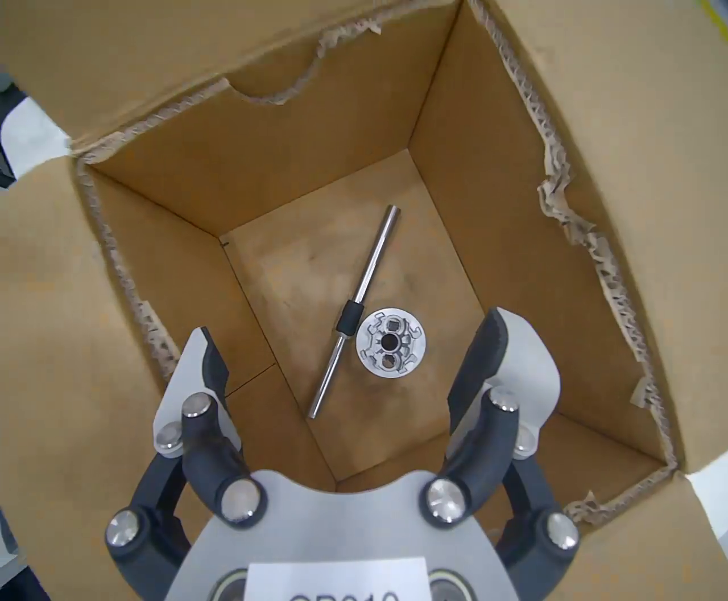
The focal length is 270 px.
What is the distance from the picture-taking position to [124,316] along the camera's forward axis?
0.424 feet

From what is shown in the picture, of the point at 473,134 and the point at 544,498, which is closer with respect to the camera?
the point at 544,498

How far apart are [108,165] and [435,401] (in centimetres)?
31.8

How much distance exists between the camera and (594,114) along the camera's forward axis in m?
0.132

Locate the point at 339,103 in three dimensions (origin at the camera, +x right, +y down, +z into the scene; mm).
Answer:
(-11, -134, 185)

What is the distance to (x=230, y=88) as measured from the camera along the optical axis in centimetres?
13.8

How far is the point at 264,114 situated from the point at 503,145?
0.491ft

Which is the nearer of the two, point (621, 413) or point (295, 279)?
point (621, 413)

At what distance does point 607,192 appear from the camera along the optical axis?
0.439 feet

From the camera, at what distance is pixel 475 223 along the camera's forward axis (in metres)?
0.231

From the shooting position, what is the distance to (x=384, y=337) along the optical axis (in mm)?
225

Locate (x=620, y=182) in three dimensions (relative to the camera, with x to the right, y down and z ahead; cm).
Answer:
(13.9, -6.1, 13.3)

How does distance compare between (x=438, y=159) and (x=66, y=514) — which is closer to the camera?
(x=66, y=514)

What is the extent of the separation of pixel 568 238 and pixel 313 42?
17.7cm

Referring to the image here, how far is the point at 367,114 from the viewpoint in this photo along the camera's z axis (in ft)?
0.692

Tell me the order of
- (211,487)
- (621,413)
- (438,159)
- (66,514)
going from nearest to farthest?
(211,487), (66,514), (621,413), (438,159)

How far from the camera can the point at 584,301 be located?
0.160 meters

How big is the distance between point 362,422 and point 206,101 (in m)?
0.284

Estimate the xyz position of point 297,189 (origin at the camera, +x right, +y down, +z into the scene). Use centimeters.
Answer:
(-5.7, -10.4, 26.7)

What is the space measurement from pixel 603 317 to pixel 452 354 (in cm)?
15.0

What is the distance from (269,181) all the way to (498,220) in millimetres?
187

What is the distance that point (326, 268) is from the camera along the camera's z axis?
0.283 m

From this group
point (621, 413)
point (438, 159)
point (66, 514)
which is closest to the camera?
point (66, 514)
